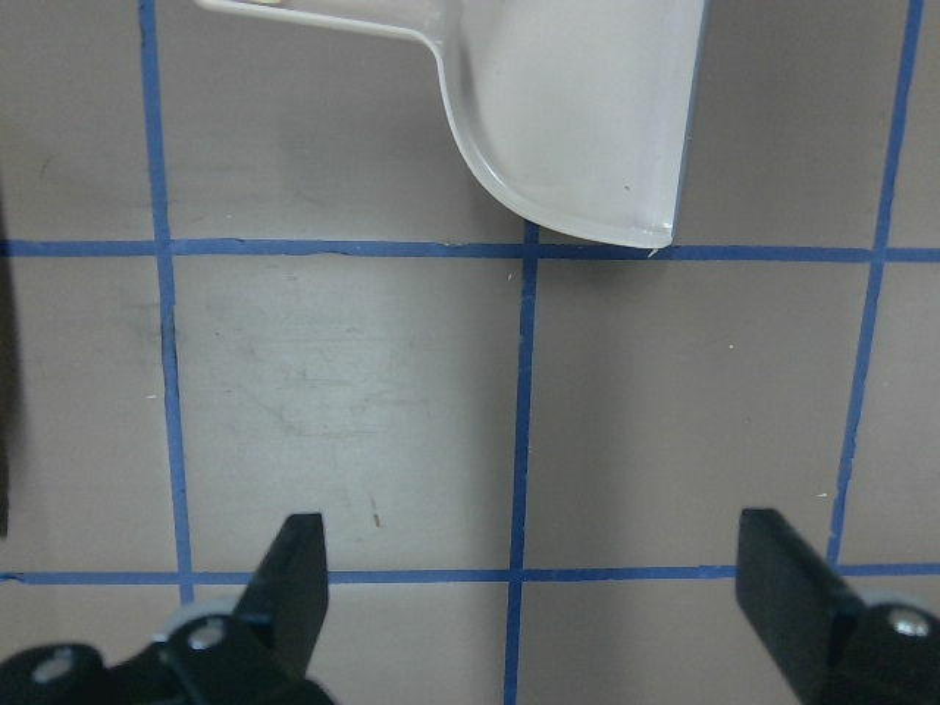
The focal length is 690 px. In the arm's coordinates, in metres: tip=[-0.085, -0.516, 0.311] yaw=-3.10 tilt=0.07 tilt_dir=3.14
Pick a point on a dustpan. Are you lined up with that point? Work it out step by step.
Dustpan: pixel (588, 119)
Spot straight below the gripper: (477, 312)
Error right in the picture ≈ 0.073 m
Error up in the picture ≈ 0.123 m
Picture right, in the arm's axes = (cos(yaw), sin(yaw)) = (cos(-3.10), sin(-3.10)) = (-0.999, -0.042)
Picture up, in the arm's axes = (-sin(yaw), cos(yaw)) = (0.042, -0.999)
Move = error right · picture right + error up · picture up = 0.073 · (-0.999, -0.042) + 0.123 · (0.042, -0.999) = (-0.068, -0.126) m
New position = tip + move = (-0.085, -0.516) + (-0.068, -0.126) = (-0.153, -0.642) m
Length of the move = √((-0.068)² + (-0.126)²) = 0.143 m
Lined up (within 0.02 m)? 0.143 ≥ 0.02, so no
